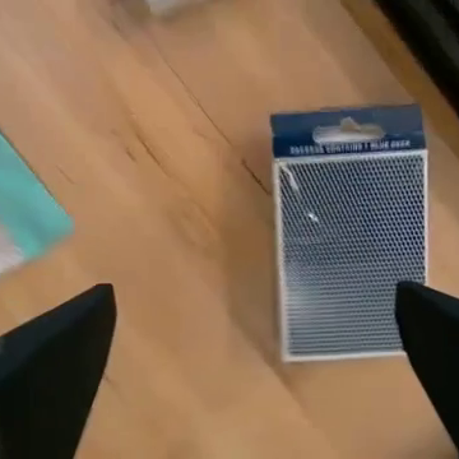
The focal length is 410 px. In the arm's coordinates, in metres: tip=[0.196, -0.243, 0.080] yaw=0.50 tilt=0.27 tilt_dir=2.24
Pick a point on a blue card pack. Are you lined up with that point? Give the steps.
Blue card pack: at (349, 230)
Where the gripper would land: (248, 251)
Error right in the image ≈ 0.042 m
Error up in the image ≈ 0.014 m
Image right, in the arm's axes = (cos(yaw), sin(yaw)) = (cos(0.50), sin(0.50)) = (0.878, 0.479)
Image up, in the arm's axes = (-sin(yaw), cos(yaw)) = (-0.479, 0.878)
Move = error right · image right + error up · image up = 0.042 · (0.878, 0.479) + 0.014 · (-0.479, 0.878) = (0.030, 0.032) m
Target = tip + move = (0.196, -0.243) + (0.030, 0.032) = (0.226, -0.211) m
Distance to move = √(0.030² + 0.032²) = 0.044 m
Lined up (within 0.02 m)? 0.044 ≥ 0.02, so no
